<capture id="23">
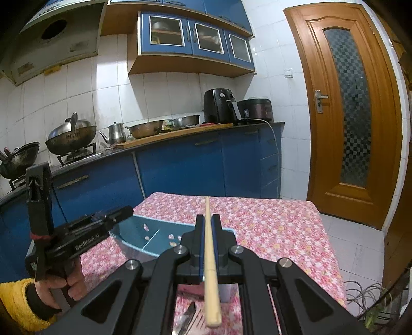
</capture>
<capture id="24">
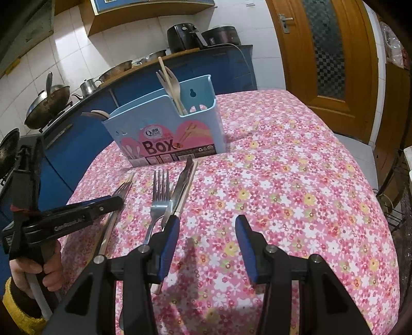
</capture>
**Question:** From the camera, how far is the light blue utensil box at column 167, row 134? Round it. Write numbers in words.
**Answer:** nine inches

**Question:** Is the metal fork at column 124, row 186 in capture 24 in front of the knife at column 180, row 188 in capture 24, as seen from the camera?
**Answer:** no

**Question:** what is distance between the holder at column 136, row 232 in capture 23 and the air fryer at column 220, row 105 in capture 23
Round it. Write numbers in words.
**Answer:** forty-one inches

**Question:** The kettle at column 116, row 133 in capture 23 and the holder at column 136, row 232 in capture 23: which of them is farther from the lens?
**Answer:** the kettle

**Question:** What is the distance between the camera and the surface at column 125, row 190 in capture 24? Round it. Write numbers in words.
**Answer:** nine inches

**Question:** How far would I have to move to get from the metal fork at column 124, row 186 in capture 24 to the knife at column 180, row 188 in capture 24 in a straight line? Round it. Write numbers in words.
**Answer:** four inches

